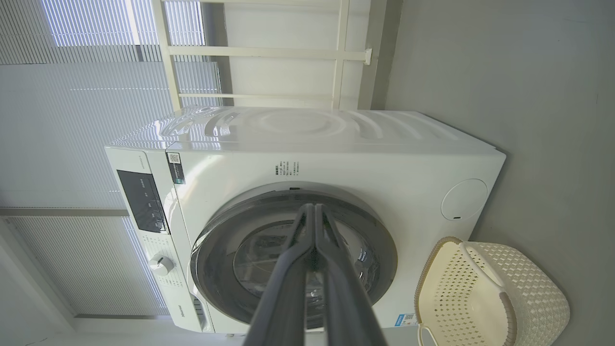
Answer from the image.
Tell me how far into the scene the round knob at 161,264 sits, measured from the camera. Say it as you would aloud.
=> fifty-three centimetres
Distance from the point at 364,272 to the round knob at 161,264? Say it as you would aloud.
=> forty-seven centimetres
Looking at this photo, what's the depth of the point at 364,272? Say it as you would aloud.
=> fifty-four centimetres
